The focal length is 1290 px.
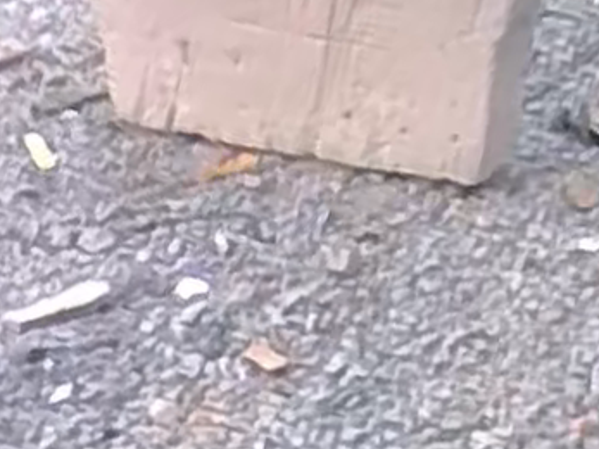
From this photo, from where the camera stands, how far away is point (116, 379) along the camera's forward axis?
81.1cm

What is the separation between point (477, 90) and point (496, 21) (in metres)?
0.051

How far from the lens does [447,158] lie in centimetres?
93.4

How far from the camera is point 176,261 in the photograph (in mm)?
909

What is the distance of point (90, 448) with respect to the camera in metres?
0.759

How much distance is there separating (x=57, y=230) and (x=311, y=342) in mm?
245

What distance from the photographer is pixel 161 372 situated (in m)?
0.814

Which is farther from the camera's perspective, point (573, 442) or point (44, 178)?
point (44, 178)

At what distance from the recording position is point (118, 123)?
1.084 meters

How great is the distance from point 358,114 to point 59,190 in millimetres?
251

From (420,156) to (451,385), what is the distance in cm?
22.6

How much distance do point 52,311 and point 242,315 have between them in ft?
0.441

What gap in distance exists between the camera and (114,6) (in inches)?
41.92

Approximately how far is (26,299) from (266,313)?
0.575ft

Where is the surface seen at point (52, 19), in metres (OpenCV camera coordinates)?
(-0.251, -0.208, 1.300)

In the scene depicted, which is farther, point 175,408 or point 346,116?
point 346,116

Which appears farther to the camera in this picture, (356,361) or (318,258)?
(318,258)

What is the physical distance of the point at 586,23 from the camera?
1144mm

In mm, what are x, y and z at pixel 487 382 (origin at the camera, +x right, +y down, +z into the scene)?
(113, 95, 773)

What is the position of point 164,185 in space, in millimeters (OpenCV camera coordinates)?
(-106, -31, 1009)

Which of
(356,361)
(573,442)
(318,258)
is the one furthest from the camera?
(318,258)

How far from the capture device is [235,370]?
0.807 meters

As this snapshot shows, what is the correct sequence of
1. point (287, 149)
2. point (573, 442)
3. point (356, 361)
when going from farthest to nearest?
point (287, 149)
point (356, 361)
point (573, 442)
